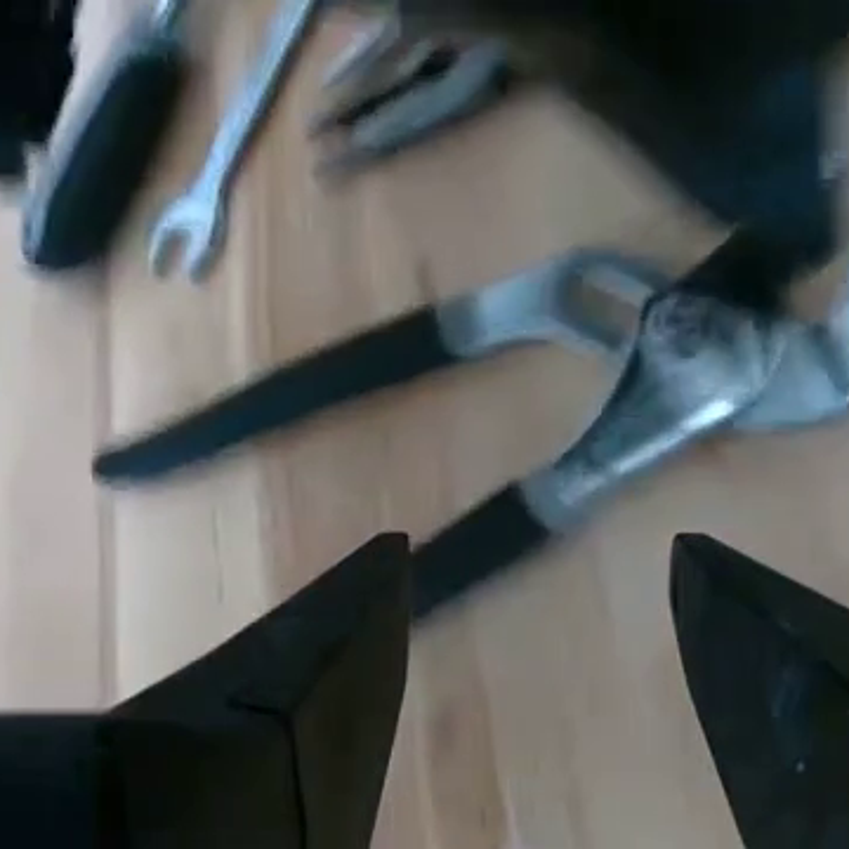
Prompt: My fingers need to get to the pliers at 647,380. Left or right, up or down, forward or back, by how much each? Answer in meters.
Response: right: 0.02m; up: 0.01m; forward: 0.05m

